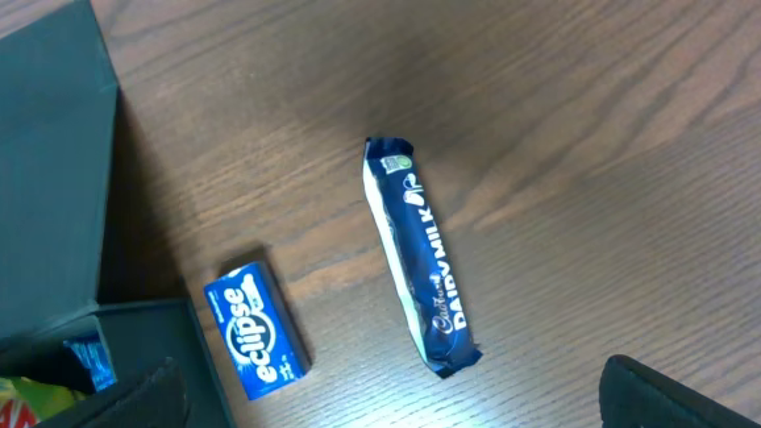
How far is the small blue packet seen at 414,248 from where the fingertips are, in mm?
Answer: about 158 millimetres
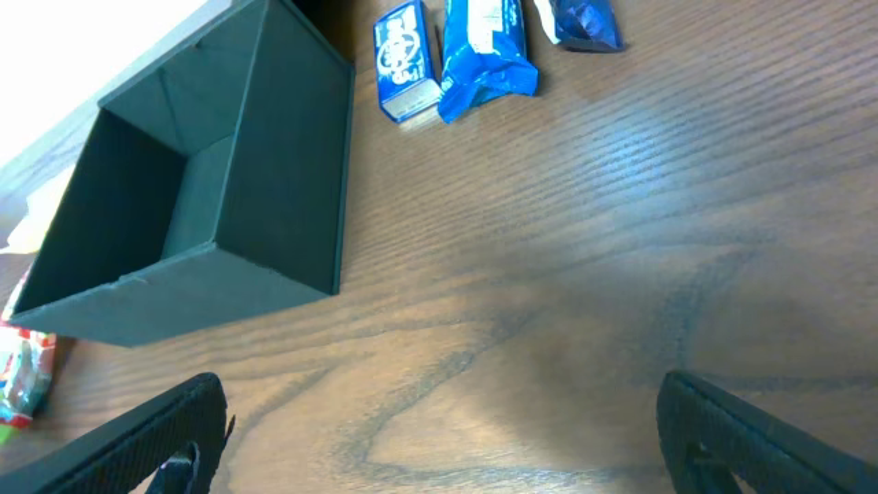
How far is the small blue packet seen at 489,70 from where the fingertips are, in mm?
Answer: about 182 millimetres
